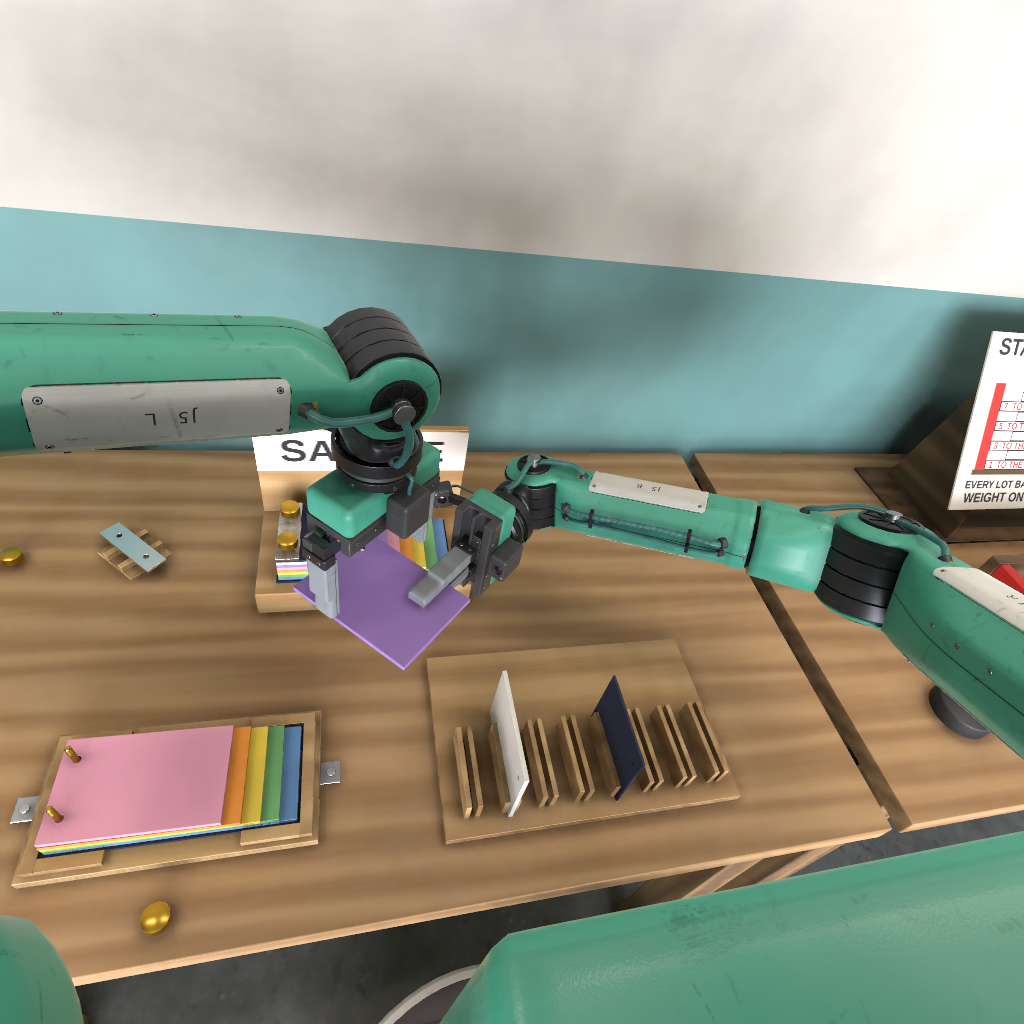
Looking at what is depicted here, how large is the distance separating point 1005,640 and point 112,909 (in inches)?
30.73

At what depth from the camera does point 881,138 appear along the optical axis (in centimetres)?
85.3

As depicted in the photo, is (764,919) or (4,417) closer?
(764,919)

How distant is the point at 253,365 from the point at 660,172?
0.697 metres

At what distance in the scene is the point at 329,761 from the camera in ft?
2.271

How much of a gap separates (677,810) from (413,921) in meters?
0.316

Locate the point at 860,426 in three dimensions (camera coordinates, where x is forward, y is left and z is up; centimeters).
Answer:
(127.8, -72.3, 17.7)

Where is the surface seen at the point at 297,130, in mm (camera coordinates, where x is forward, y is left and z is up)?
(718, 250, 445)

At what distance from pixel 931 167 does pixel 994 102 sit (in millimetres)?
95

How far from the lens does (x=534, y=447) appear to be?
1.148 m

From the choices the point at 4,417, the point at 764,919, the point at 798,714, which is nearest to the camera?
the point at 764,919

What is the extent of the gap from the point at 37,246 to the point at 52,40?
0.759 feet

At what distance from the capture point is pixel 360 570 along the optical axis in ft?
2.026

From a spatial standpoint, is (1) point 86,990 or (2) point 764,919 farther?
(1) point 86,990

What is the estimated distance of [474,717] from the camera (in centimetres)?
74.7

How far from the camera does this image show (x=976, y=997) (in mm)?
132

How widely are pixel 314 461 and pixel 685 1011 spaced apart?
0.791m

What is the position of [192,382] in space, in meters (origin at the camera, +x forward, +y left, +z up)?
(0.339, 0.176, 0.071)

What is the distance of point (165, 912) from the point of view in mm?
560

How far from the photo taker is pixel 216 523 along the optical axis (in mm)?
900

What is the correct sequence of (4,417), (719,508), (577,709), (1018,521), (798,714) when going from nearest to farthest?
1. (4,417)
2. (719,508)
3. (577,709)
4. (798,714)
5. (1018,521)

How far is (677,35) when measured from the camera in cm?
72.1
